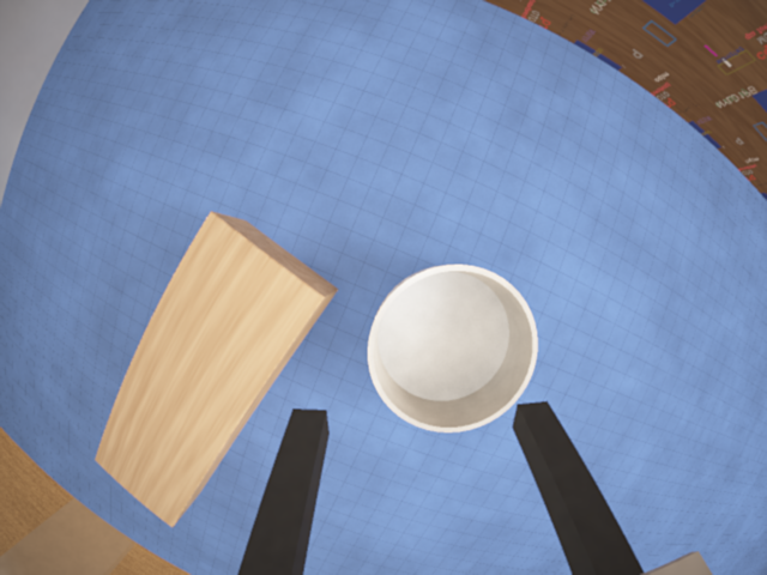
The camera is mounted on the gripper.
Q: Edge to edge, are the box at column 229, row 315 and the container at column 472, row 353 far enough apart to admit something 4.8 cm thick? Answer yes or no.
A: no
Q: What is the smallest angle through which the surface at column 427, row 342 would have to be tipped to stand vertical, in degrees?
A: 90
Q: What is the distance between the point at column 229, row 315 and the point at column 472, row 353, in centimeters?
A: 16.5
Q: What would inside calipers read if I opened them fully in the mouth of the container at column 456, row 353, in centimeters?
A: 9.7
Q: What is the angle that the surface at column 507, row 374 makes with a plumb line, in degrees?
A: 2
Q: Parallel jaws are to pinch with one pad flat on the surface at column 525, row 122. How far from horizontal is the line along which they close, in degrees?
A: 90
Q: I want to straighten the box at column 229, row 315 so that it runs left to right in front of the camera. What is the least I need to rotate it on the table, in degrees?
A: 54
